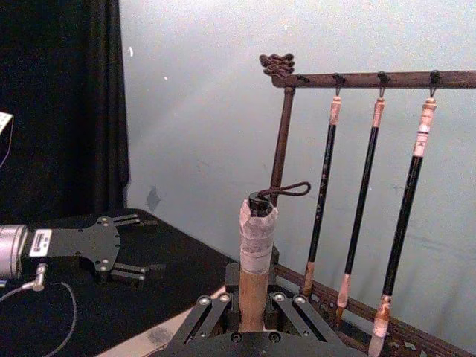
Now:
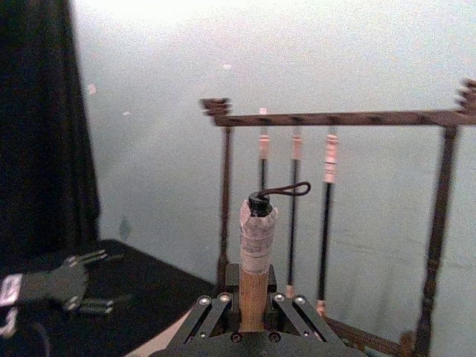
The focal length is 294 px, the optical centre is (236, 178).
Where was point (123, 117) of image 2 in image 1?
[162, 81]
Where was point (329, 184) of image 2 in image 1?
[419, 158]
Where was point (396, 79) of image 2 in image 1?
out of view
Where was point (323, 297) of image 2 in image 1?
[391, 292]
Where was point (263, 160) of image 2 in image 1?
[334, 126]
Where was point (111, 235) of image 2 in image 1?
[138, 204]
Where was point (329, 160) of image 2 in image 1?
[423, 129]
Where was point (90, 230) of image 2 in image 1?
[118, 197]
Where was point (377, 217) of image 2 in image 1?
[453, 207]
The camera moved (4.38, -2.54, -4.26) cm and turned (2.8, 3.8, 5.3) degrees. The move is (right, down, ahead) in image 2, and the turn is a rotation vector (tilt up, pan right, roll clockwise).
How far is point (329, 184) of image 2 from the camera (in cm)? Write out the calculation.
Same point in image 1: (419, 158)
Lens distortion: small
Corrected for the turn = (419, 158) rotated by (-2.8, -3.8, -5.3) degrees = (391, 158)
Disparity in x = 391 − 329 = 62 px
Pixels from centre = 391 − 236 = 155 px
Depth = (focal length × move right − pixels from centre × move ahead) ÷ disparity = (294 × 4.38 − 155 × (-4.26)) ÷ 62 = (1287.72 − (-660.3)) ÷ 62 = 1948.02 ÷ 62 = 31.4 cm
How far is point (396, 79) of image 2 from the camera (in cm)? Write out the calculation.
Same point in image 1: out of view, so can't triangulate
Depth ≈ 37.0 cm
